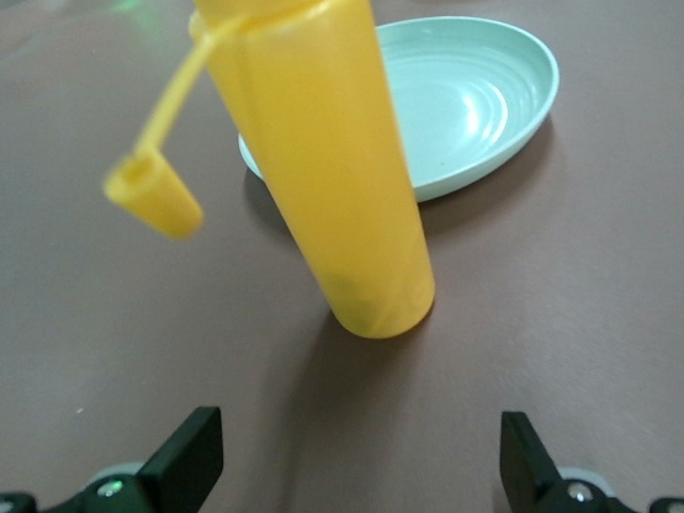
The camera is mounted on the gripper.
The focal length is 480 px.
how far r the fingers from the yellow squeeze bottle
0.124 m

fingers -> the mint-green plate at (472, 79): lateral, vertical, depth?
0.063 m to the right; 0.154 m up; 0.176 m forward

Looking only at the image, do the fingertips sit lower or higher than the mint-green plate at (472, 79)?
lower

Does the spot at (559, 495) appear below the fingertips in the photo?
yes

